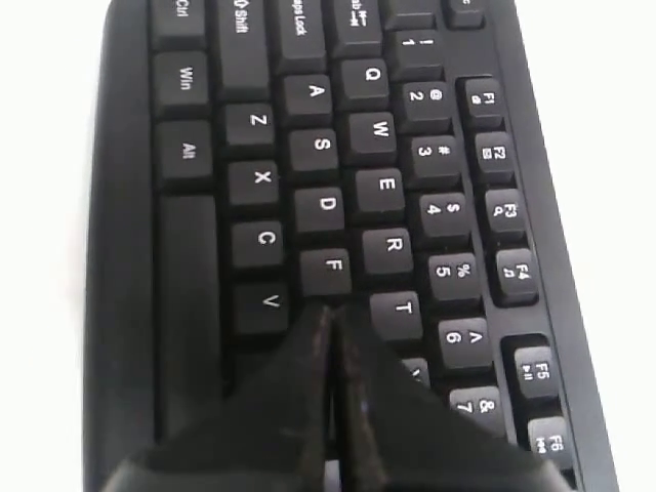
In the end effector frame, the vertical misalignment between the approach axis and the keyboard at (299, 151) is 4.1 centimetres up.
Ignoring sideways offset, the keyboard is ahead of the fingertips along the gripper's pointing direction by 5.2 centimetres.
